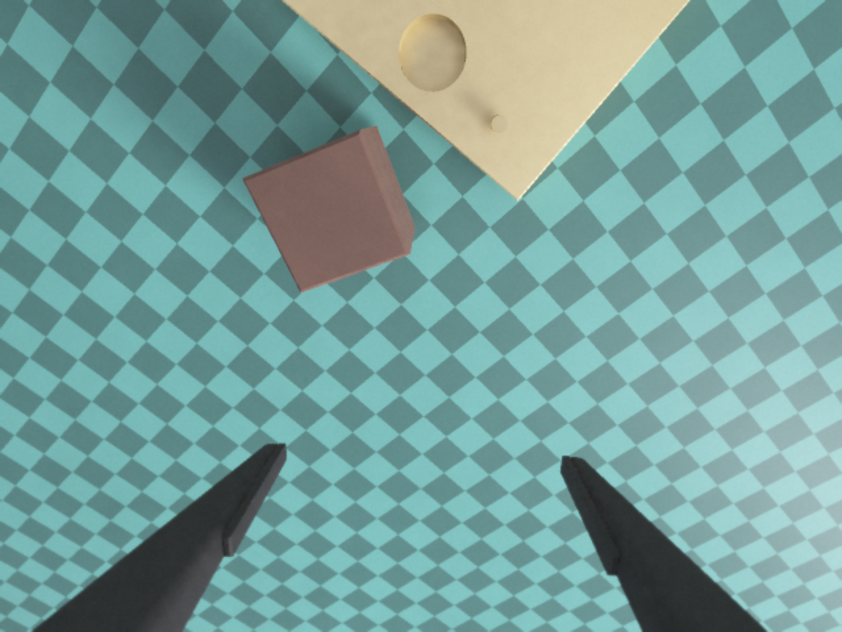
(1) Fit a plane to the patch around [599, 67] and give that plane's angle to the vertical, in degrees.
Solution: 90°
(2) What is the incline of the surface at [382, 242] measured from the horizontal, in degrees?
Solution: 0°
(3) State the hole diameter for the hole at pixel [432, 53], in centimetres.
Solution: 2.0cm
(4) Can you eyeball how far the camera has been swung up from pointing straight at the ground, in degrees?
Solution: 24°
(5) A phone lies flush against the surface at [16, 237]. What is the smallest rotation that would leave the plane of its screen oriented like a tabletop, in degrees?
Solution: 0°
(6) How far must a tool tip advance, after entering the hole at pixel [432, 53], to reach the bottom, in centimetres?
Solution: 0.8cm
